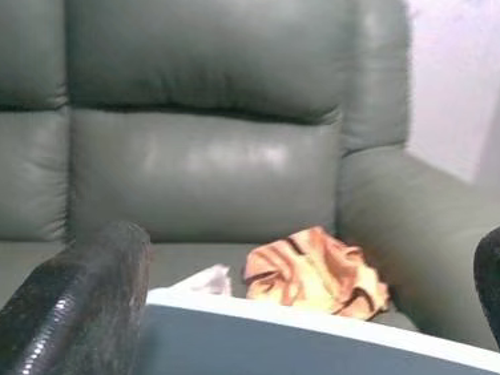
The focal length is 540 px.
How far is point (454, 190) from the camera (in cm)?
90.5
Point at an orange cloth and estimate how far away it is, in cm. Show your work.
Pixel: (307, 270)
Edge pixels: (247, 255), (379, 280)
Apparent size = sqrt((379 - 247)^2 + (280 - 255)^2) = 134 px
Physical size: about 21.5 cm
Depth = focal length * physical size / apparent size = 540 * 21.5 / 134 = 86.6 cm
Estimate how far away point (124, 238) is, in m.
0.088
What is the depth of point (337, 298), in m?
0.843
